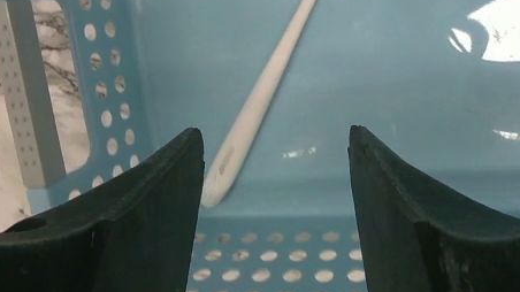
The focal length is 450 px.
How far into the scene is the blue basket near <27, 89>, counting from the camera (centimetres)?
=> 18.4 cm
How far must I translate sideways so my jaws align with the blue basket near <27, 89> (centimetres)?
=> Left: 10.3 cm
